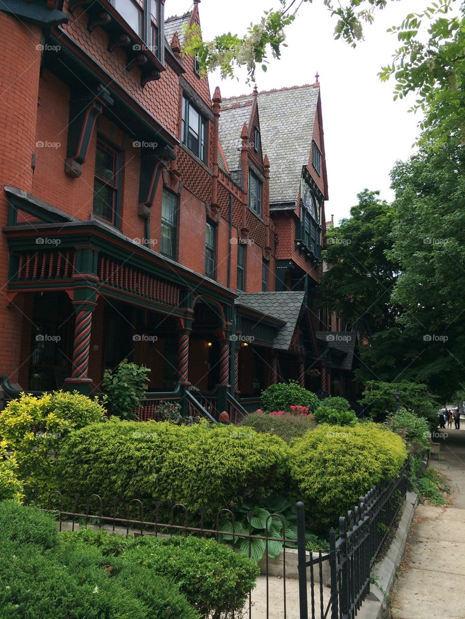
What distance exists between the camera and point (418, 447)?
1351cm

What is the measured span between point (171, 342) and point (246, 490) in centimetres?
1046

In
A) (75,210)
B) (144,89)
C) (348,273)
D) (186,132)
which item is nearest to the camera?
(75,210)

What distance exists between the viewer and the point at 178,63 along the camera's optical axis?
16.1m

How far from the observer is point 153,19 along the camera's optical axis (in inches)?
546

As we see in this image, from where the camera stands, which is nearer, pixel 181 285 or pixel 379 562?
pixel 379 562

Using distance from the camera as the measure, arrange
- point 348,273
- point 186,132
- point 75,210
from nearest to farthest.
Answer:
point 75,210
point 186,132
point 348,273

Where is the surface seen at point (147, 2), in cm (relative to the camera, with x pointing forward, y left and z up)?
(1324, 215, 780)

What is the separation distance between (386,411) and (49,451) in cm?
1623

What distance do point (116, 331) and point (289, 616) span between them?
10.5 m

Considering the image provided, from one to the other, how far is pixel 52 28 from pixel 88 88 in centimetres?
154

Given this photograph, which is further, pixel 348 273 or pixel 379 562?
pixel 348 273

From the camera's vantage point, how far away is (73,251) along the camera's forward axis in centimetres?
873

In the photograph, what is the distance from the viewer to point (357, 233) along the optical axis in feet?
105

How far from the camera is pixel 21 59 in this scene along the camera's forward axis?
9.39 meters

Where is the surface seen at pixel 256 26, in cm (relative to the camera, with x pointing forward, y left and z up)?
(490, -23, 266)

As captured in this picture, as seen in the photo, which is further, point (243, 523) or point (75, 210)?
point (75, 210)

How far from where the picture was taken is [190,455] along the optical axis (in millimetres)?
6465

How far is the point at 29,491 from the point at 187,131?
13.3m

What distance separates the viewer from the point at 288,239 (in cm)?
2670

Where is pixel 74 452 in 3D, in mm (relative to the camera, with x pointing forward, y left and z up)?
(6863, 2082, -1881)

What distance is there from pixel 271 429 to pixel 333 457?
338cm

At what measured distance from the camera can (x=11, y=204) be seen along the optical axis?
906 cm
